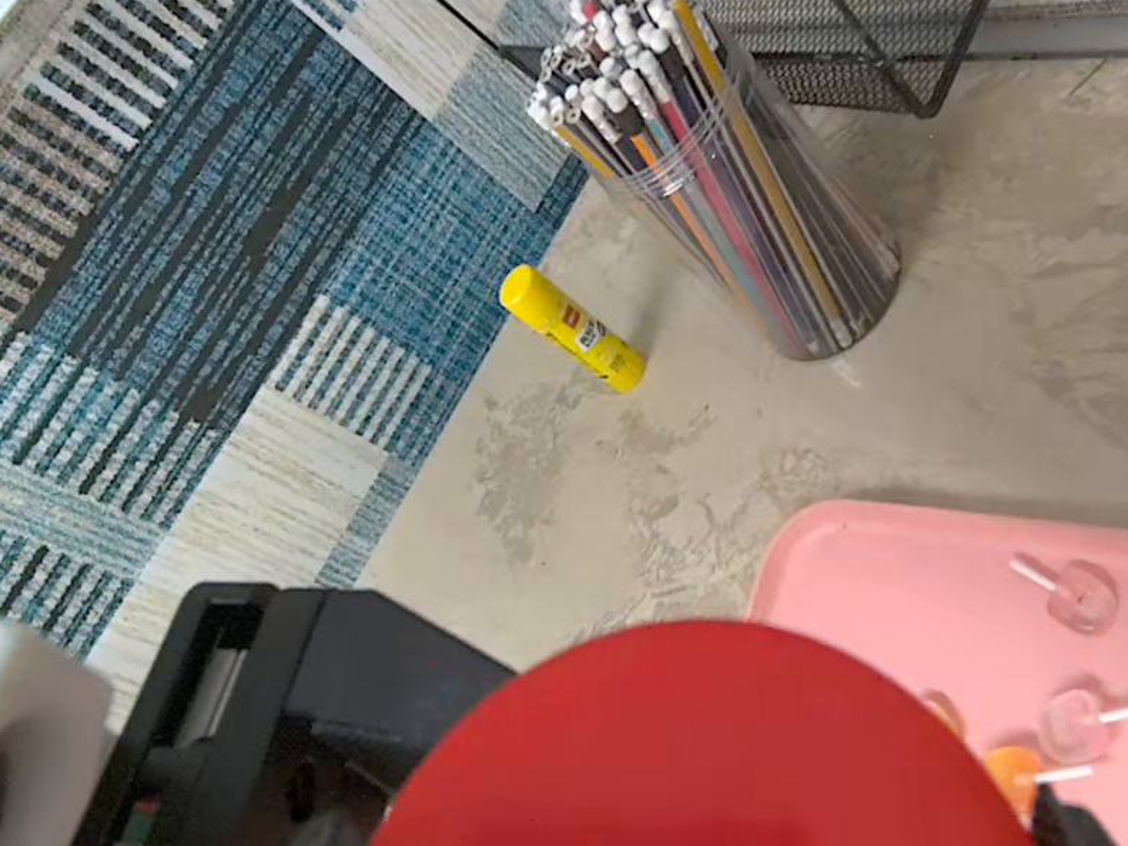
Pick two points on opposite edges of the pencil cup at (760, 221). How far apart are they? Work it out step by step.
True size ≈ 7.0 cm
Opposite edges: (709, 273), (820, 160)
Size in the image = √((820 − 709)² + (273 − 160)²) = 158 px
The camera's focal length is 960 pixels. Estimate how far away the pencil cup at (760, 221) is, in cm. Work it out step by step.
Depth = focal length × true size ÷ size in the image = 960 × 7.0 ÷ 158 = 42.5 cm
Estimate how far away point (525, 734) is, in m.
0.087
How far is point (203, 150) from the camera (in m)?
0.618
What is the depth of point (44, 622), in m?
0.612
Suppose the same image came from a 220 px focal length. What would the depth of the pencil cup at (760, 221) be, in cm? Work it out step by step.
Depth = focal length × true size ÷ size in the image = 220 × 7.0 ÷ 158 = 9.7 cm
